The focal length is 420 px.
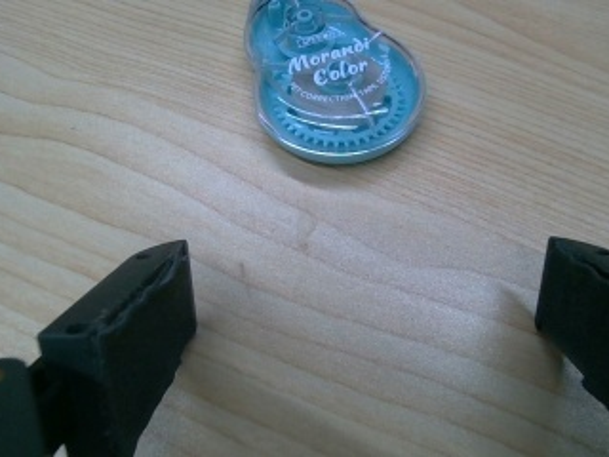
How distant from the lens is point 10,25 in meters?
0.162

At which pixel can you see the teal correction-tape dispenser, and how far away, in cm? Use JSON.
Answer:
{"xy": [337, 82], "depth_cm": 12.1}

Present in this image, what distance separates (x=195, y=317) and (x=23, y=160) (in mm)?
78

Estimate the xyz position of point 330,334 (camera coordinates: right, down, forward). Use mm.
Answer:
(6, 25, 99)

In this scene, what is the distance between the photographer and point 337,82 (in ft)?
0.396

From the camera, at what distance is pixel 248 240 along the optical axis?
0.113 meters

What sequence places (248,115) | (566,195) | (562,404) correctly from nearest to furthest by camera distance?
1. (562,404)
2. (566,195)
3. (248,115)

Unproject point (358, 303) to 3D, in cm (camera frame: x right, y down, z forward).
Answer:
(1.4, 1.9, 10.2)

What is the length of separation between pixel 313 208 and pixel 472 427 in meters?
0.066

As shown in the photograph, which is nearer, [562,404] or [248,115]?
[562,404]

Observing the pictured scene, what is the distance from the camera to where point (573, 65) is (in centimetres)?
13.9

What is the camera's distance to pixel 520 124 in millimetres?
127

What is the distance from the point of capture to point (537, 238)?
108 mm

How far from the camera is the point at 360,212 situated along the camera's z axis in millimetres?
115

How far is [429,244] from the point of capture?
10.9 centimetres

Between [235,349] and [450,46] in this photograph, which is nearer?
[235,349]

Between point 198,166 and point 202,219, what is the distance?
0.019m

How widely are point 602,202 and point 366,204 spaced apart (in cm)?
6.8
